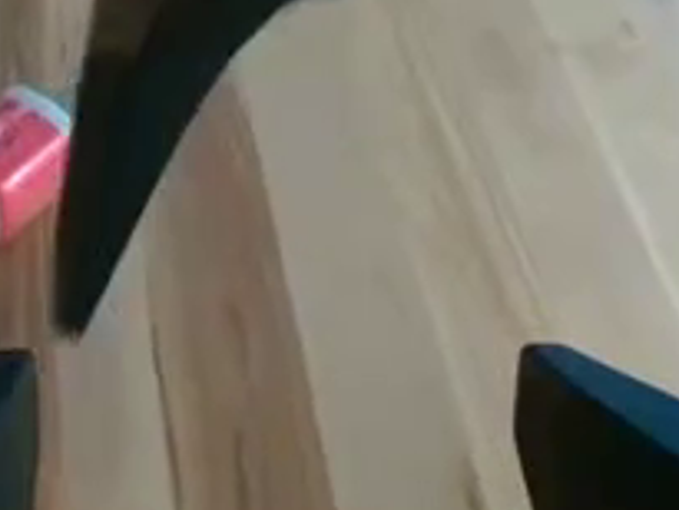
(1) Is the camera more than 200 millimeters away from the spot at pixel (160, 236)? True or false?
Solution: True
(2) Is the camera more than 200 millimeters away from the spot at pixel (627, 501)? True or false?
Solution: False
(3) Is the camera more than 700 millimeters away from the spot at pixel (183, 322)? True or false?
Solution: False
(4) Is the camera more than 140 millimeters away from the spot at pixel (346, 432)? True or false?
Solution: True
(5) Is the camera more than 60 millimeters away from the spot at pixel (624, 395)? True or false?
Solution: True
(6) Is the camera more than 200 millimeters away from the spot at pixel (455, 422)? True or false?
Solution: True
